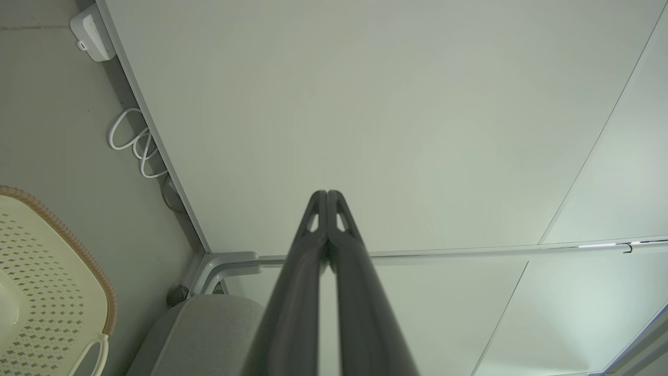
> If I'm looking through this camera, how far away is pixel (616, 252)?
795 millimetres
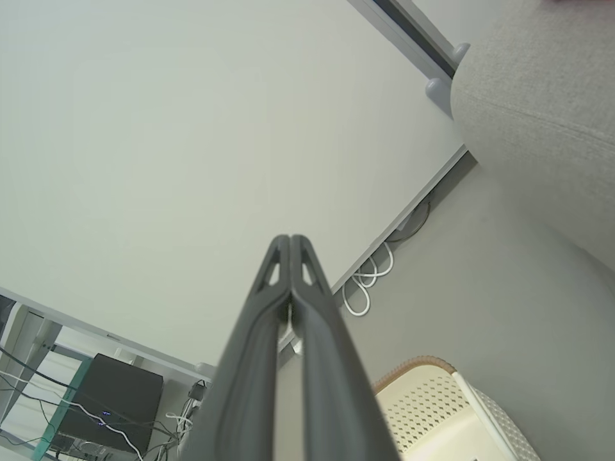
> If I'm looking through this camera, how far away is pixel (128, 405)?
1682 millimetres
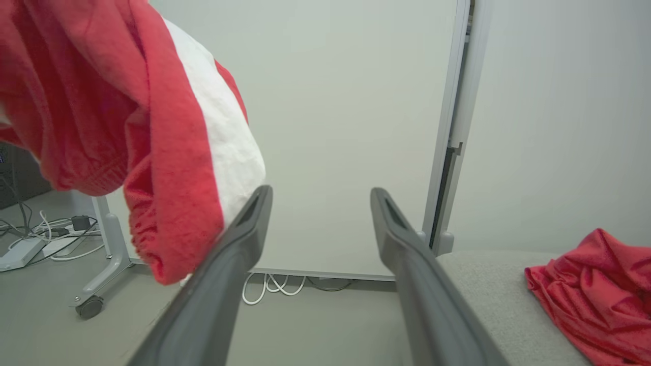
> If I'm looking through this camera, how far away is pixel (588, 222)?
644 millimetres
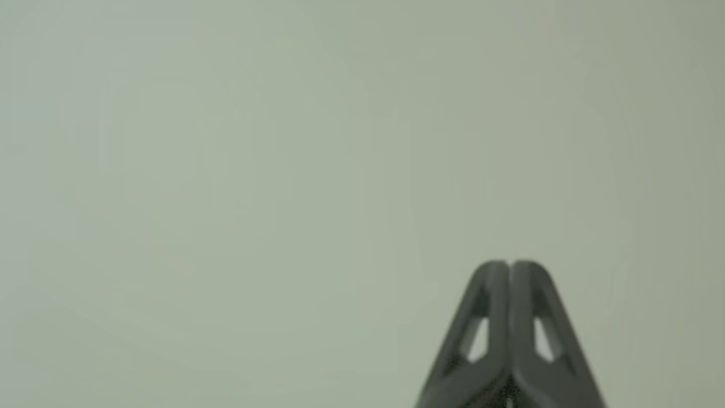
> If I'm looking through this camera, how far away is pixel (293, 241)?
731 millimetres
